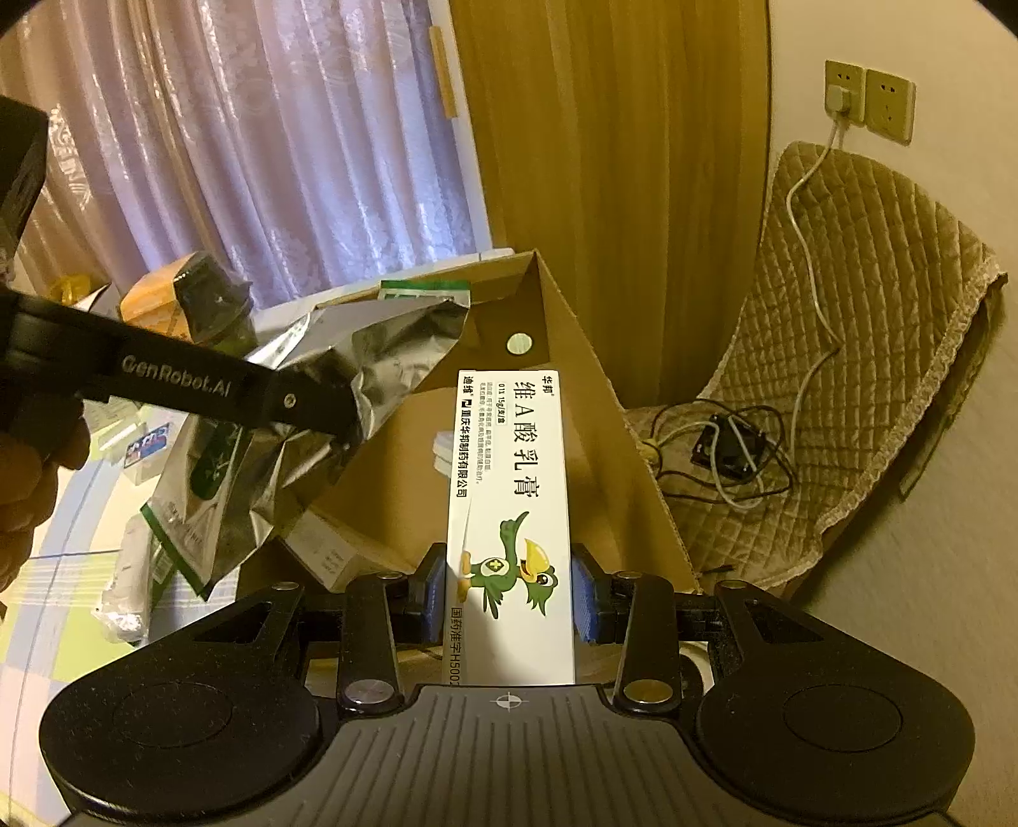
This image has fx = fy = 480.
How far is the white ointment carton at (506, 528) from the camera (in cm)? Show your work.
Physical size ≈ 3.4 cm
Endpoints: (448, 528), (569, 528)
Apparent size = 569 - 448 = 121 px
Distance from the camera = focal length × physical size / apparent size = 480 × 3.4 / 121 = 13.5 cm
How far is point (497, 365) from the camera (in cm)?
47.8
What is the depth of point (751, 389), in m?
0.766
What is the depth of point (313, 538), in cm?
22.9
